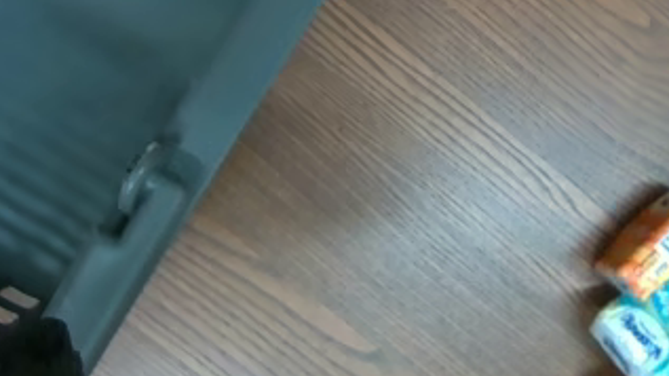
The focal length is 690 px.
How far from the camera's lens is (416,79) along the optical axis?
1.447 feet

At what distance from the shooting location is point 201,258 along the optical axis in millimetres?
452

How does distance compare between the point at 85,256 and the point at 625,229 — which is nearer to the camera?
the point at 85,256

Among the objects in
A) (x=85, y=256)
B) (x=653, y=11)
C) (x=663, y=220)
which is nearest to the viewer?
(x=85, y=256)

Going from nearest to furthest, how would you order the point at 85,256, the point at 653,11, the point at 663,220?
the point at 85,256, the point at 663,220, the point at 653,11

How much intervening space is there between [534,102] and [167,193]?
1.060 feet

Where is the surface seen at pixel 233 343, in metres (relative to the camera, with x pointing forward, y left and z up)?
(0.455, 0.062, -0.097)

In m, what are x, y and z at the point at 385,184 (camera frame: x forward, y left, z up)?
(0.446, -0.034, 0.003)

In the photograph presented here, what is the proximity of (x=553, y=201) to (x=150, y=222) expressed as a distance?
33.0 cm

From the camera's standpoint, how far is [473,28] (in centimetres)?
43.8

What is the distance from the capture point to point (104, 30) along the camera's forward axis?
0.421 meters

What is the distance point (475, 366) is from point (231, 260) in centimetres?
17.2

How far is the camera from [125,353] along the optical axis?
45.8 centimetres

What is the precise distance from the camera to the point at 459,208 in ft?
1.459

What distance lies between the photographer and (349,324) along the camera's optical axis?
0.452 m

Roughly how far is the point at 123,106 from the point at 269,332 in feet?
0.545

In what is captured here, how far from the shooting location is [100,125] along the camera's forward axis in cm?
42.4

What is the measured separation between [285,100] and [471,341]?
197mm

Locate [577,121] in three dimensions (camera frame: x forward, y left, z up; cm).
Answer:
(43.9, -16.2, 4.4)

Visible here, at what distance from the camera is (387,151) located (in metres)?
0.444

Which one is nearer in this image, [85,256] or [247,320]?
[85,256]

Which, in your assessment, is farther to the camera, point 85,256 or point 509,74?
point 509,74

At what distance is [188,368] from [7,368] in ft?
1.265
